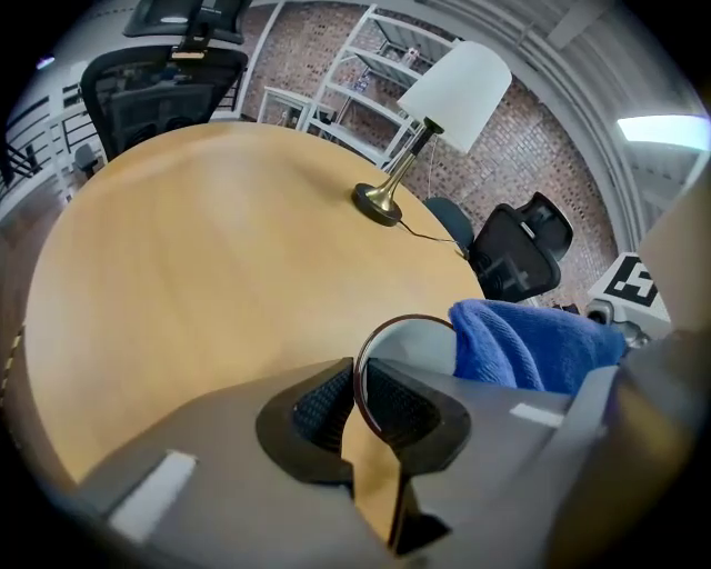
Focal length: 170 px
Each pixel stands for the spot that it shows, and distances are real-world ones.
Operator: how far away is the point at (477,199) from the point at (322,152)
Round it.
Robot: 208 cm
Operator: Tell me how far into the scene the point at (392,209) sits, measured from the camera. Round it.
Robot: 36 cm
Operator: Tell me how far into the scene the point at (477,199) sits, measured from the camera. Round it.
Robot: 168 cm
Operator: Checking: how far is the point at (392,209) from the point at (460,207)? Round it.
Robot: 203 cm
Operator: Tell me the distance from the viewpoint to the point at (472,208). Round it.
Robot: 176 cm
Operator: What's the camera depth reading for the point at (354,262)? Round it.
Robot: 24 cm
Operator: Less than 120 cm from the camera: is that where the point at (460,207) is? True or false?
Robot: false
Operator: Tell me how far into the scene the point at (313,215) sits, measured from the camera. Round it.
Robot: 26 cm
